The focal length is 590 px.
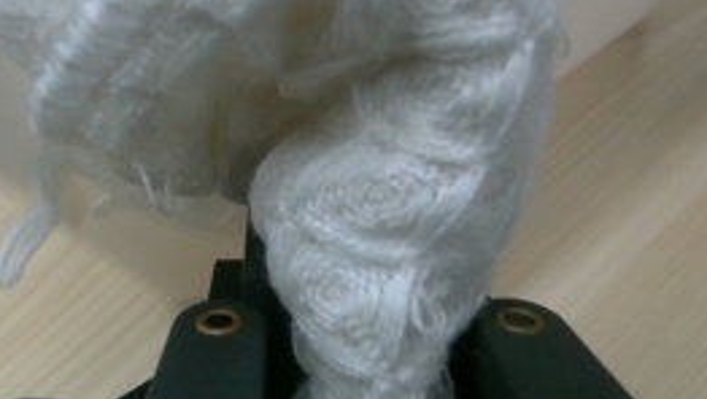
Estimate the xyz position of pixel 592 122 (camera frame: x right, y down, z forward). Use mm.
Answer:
(92, -30, 240)

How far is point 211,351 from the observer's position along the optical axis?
68 millimetres

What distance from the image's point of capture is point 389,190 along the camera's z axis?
0.218 feet

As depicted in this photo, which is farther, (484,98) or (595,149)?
(595,149)

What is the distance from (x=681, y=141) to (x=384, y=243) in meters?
0.202

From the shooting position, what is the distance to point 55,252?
9.63 inches

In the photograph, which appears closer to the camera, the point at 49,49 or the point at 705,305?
the point at 49,49

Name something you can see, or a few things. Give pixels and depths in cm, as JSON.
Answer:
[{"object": "white knit cloth", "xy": [349, 106], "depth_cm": 6.9}]

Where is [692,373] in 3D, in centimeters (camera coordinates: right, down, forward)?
(10.4, 5.4, 19.4)

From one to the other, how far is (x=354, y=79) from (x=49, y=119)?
3.7 cm

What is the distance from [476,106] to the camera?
0.210 ft

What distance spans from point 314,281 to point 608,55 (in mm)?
225

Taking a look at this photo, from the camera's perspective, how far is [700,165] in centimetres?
22.5

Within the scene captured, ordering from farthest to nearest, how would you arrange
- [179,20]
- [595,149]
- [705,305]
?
[595,149] → [705,305] → [179,20]

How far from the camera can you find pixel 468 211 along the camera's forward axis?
0.068m

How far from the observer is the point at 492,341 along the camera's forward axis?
0.073 m

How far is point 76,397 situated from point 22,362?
30 mm

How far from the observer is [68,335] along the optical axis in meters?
0.226
